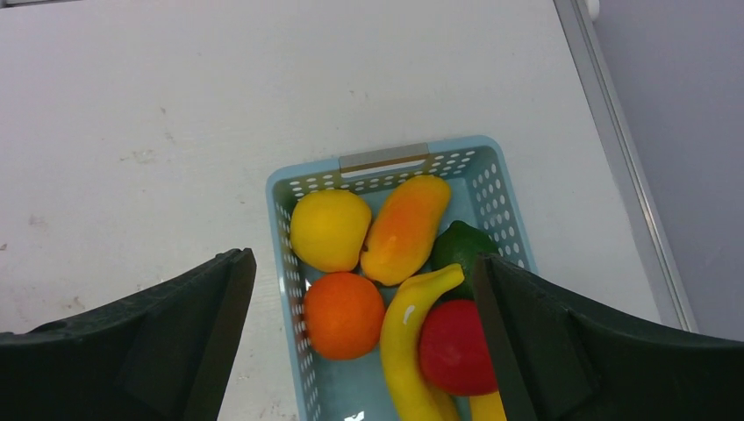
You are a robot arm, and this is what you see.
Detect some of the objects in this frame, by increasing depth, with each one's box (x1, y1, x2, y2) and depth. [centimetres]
1. red apple: [418, 300, 498, 396]; 28.7 cm
2. yellow banana: [380, 263, 464, 421]; 30.4 cm
3. orange fruit: [304, 272, 385, 360]; 31.2 cm
4. yellow round fruit: [290, 189, 371, 273]; 32.8 cm
5. orange mango: [361, 175, 451, 286]; 34.3 cm
6. green avocado: [430, 220, 498, 300]; 34.4 cm
7. blue plastic basket: [267, 136, 536, 421]; 38.3 cm

